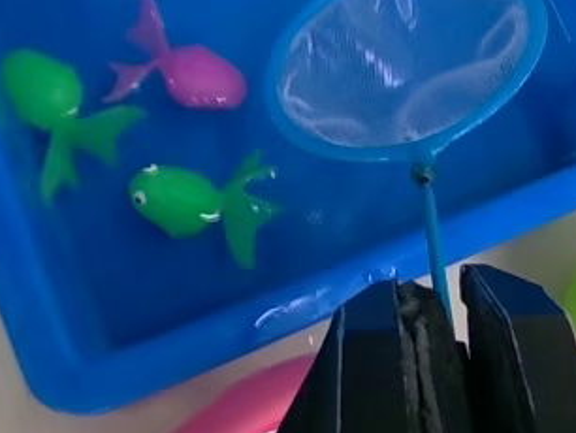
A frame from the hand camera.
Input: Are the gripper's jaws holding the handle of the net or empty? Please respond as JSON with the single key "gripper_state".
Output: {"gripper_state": "holding the handle of the net"}
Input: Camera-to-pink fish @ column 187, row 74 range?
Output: 8.5 in.
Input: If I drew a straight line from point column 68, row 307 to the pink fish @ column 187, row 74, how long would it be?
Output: 3.1 in.
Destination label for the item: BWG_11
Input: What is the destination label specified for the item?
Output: BWG_11
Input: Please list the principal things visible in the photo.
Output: Toy fish, net, blue tray, black gripper, pink object
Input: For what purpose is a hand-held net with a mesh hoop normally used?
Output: Scooping things out of water
